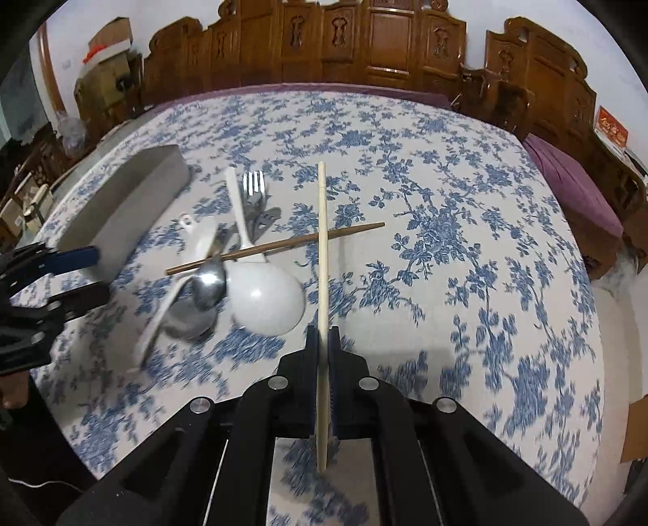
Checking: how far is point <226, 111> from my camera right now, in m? 0.477 meters.
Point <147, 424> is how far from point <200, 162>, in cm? 35.7 centimeters.
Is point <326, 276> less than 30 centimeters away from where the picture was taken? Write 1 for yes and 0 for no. 1
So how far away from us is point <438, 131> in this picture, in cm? 37.1 centimeters.
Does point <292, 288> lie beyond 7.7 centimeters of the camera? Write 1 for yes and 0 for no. 1
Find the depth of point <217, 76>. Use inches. 41.0 inches.
